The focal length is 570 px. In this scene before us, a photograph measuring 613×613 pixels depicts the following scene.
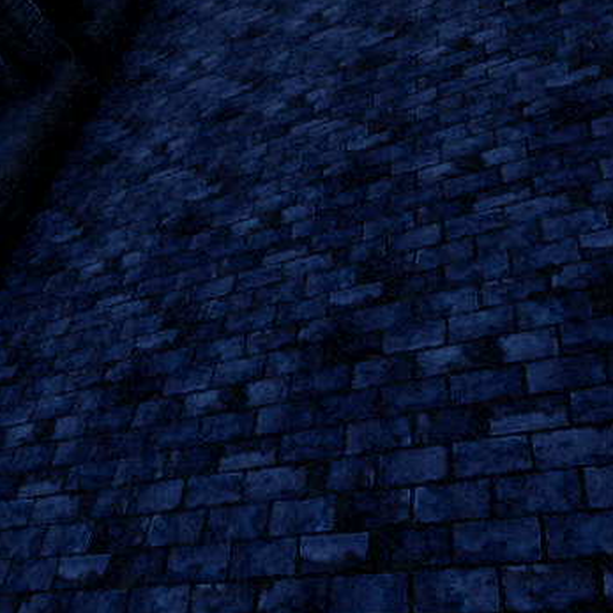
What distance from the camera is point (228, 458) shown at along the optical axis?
124 inches

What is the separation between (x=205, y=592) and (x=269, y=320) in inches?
63.6

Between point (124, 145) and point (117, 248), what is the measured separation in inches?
67.4

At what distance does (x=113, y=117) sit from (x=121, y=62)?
1.46 m

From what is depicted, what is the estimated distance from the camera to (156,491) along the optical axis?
10.7 ft

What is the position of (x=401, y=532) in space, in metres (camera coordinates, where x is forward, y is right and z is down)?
(2.41, 0.43, 1.01)

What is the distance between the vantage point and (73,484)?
3612 millimetres

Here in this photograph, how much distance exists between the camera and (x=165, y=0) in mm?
8798

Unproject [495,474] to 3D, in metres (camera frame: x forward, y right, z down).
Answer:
(2.36, 0.84, 0.74)

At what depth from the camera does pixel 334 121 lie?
15.6ft

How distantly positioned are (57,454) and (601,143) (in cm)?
391

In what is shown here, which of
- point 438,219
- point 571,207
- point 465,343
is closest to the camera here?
point 465,343

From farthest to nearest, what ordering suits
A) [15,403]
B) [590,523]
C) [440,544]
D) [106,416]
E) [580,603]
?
[15,403], [106,416], [440,544], [590,523], [580,603]

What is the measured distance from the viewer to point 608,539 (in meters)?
1.98

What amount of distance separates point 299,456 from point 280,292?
123 centimetres

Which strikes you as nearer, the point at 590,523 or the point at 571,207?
the point at 590,523

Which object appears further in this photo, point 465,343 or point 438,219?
point 438,219

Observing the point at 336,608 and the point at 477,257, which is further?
the point at 477,257

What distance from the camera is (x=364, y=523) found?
8.29 ft

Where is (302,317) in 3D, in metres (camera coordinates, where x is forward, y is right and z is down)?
(3.55, 0.00, 0.07)

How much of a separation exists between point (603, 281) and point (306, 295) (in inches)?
69.8

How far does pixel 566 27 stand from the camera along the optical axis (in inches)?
161

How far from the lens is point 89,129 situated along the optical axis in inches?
278
